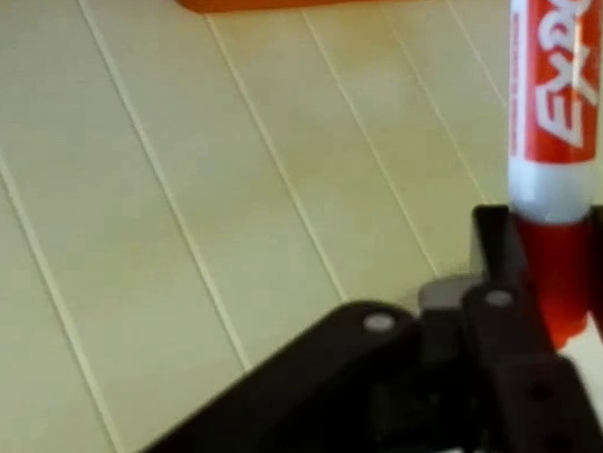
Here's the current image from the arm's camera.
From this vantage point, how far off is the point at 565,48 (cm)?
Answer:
It's roughly 14.8 cm from the lens.
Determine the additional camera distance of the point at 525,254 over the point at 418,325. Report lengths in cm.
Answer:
Around 3.6 cm deeper.
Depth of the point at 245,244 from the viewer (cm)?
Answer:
The depth is 52.4 cm.
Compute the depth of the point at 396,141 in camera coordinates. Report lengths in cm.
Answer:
Close to 61.6 cm.
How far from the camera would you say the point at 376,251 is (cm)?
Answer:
56.9 cm.
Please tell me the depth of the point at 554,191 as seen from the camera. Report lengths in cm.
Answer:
Roughly 15.6 cm from the viewpoint.
